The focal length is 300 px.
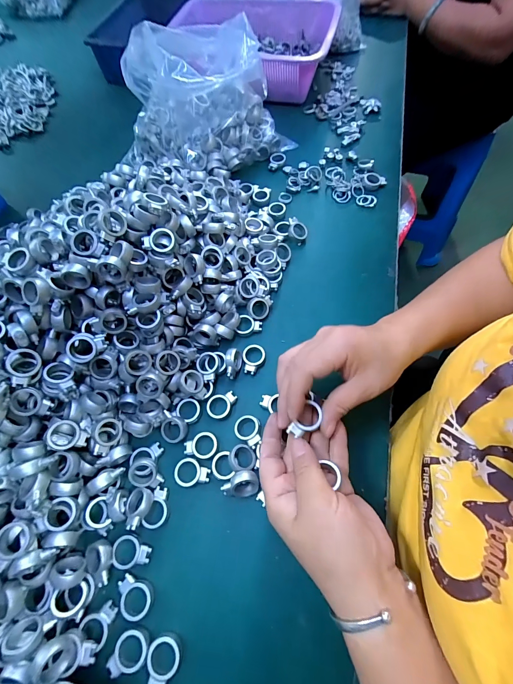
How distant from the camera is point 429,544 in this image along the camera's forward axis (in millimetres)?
189

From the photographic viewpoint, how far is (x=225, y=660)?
0.241m

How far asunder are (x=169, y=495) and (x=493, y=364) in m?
0.292

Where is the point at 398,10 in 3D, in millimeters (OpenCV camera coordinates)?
(275, -644, 572)

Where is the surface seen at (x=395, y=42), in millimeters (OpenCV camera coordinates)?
(265, -570, 561)

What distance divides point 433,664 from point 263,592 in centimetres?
13.9

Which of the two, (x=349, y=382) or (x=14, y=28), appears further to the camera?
(x=14, y=28)

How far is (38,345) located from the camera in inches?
11.39

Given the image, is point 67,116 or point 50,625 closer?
point 50,625

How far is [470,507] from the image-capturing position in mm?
178

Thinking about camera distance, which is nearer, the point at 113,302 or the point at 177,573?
the point at 177,573

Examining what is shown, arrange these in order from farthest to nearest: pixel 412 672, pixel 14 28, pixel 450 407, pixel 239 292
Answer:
pixel 14 28
pixel 239 292
pixel 450 407
pixel 412 672

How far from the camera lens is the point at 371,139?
1.587ft

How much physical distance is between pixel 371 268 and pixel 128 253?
29.0 centimetres

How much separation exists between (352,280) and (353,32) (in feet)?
1.713

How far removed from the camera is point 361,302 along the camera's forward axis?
0.375 m

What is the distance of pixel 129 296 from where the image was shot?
0.311 m

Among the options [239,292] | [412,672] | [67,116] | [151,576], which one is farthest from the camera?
[67,116]

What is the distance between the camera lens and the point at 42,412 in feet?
0.918

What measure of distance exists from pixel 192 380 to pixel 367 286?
0.809 ft

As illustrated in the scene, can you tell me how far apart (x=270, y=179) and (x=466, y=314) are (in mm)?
343

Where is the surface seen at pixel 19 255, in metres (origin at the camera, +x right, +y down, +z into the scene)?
(-0.228, -0.084, 0.287)

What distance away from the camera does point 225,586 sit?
0.264 meters
